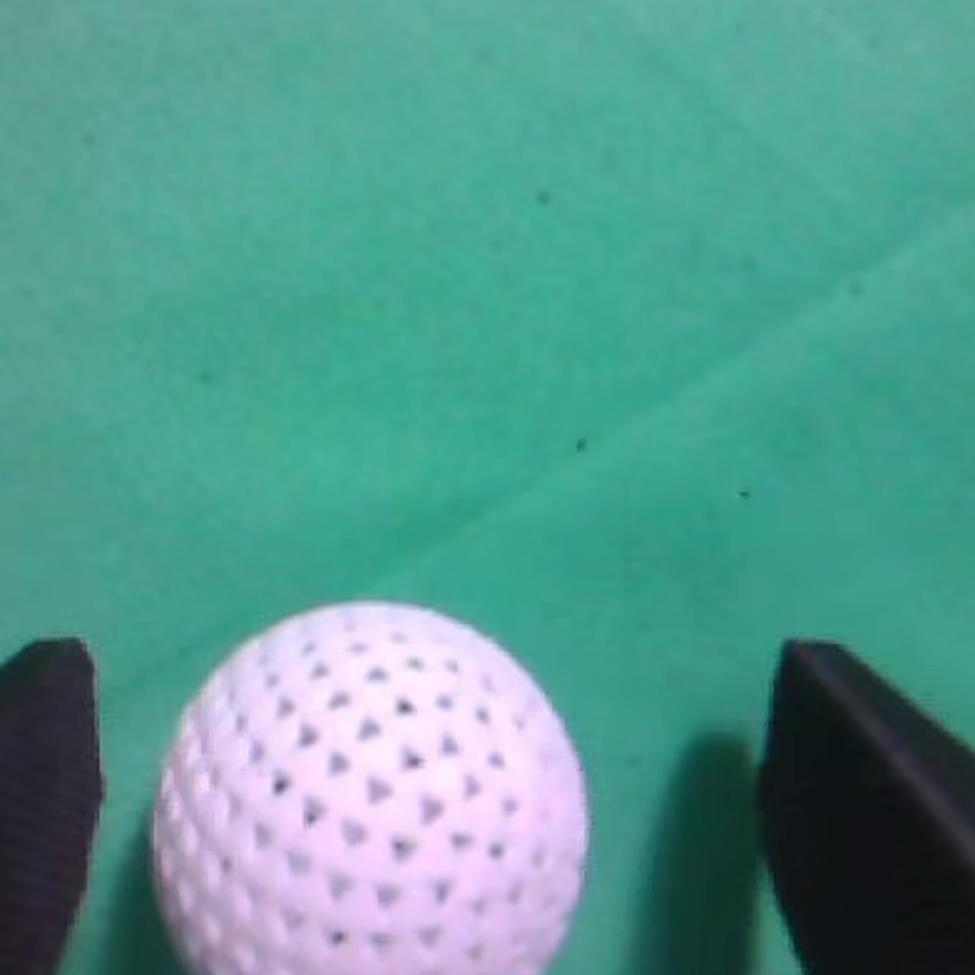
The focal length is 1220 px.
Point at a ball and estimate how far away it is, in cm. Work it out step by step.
Pixel: (371, 814)
Opposite edges: (152, 825), (588, 825)
Span in the image = 588 − 152 = 436 px
True span ≈ 3.8 cm
Distance from the camera = focal length × true span / span in the image = 1220 × 3.8 / 436 = 10.6 cm
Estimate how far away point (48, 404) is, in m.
0.139
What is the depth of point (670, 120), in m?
0.142
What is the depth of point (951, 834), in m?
0.084
